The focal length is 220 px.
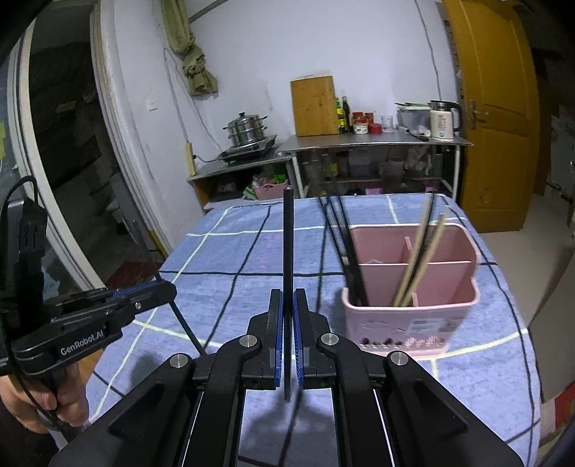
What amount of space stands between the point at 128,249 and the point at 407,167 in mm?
2953

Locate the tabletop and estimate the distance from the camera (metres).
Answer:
(232, 265), 0.463 metres

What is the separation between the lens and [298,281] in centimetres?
38.7

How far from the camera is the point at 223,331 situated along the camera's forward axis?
32.5 cm

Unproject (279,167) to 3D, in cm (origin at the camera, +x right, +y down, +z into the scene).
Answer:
(-4.6, -40.3, 133.8)

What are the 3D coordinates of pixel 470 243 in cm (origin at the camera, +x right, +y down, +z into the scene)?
(19.9, 0.9, 18.3)

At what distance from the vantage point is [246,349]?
0.235 ft

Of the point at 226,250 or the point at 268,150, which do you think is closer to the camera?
the point at 226,250

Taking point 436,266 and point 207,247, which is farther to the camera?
point 207,247

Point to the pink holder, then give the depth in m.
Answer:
[383, 327], 0.202 m

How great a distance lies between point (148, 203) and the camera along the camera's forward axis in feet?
3.888

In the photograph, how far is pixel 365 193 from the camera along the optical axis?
5.056ft

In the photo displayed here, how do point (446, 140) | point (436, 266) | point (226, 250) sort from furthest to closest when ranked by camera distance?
1. point (446, 140)
2. point (226, 250)
3. point (436, 266)

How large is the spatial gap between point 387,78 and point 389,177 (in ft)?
2.415

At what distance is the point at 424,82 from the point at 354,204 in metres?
1.409

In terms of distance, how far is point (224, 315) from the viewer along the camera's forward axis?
0.355 m

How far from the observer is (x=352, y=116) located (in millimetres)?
1374

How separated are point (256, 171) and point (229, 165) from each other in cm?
19.7

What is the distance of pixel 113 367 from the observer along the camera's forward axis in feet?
0.875
